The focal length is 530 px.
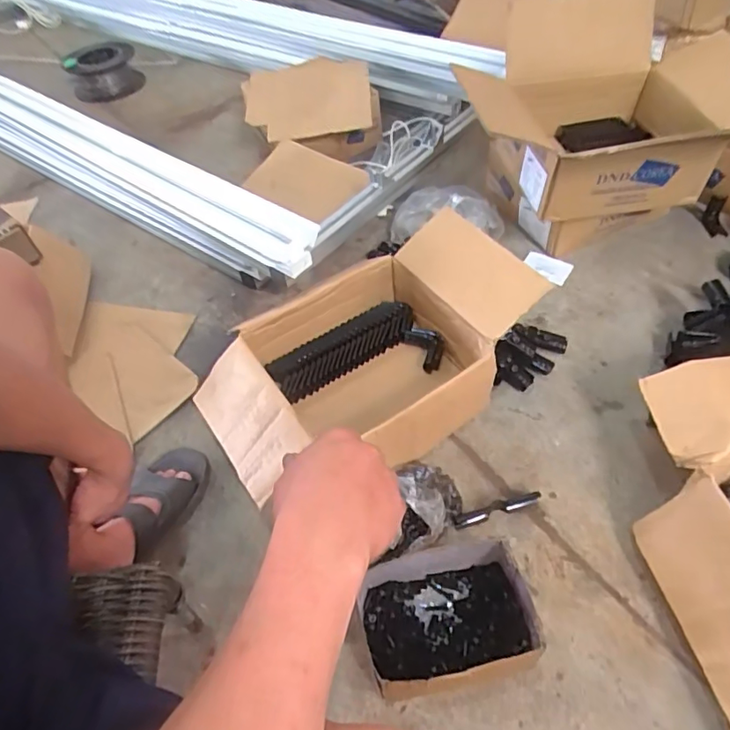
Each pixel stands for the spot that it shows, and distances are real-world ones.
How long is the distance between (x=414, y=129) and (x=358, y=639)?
1.290 meters

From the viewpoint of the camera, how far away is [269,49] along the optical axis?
2021 millimetres

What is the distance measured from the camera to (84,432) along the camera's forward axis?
57.9 cm

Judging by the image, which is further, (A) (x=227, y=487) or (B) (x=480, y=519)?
(A) (x=227, y=487)

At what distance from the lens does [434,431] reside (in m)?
0.830

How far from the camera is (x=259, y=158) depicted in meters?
1.542

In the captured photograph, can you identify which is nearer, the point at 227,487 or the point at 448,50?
the point at 227,487

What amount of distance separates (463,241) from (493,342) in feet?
0.629

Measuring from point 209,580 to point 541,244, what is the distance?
3.054 ft

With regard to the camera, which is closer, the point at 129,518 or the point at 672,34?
the point at 129,518

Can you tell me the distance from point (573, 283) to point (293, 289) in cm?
58.0

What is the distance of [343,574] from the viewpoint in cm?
30.3

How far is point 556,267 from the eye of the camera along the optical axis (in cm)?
109.0

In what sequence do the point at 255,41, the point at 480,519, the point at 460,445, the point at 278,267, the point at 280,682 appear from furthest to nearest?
the point at 255,41
the point at 278,267
the point at 460,445
the point at 480,519
the point at 280,682

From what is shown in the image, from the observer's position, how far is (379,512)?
1.176 ft

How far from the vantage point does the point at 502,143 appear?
43.17 inches

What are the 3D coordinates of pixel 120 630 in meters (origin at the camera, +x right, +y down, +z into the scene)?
(-0.249, 0.270, 0.545)

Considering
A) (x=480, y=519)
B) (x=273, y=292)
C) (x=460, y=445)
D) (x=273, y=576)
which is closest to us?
(x=273, y=576)

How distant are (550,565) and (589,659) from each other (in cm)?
11.7

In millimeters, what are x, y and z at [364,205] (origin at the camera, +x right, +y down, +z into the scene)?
(-2, -322, 1067)

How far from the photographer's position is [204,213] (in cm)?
109.0

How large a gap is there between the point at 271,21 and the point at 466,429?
1.848 meters

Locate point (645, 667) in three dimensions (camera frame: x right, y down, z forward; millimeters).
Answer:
(340, 366, 645)
